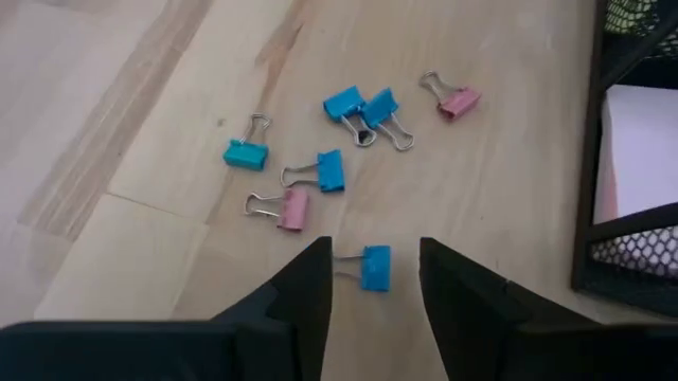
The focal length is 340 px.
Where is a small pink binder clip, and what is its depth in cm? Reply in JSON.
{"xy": [295, 197], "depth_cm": 13.0}
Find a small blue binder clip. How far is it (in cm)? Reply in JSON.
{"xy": [246, 155], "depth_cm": 13.5}
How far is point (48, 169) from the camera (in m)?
0.138
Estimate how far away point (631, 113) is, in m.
0.127
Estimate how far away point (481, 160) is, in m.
0.136
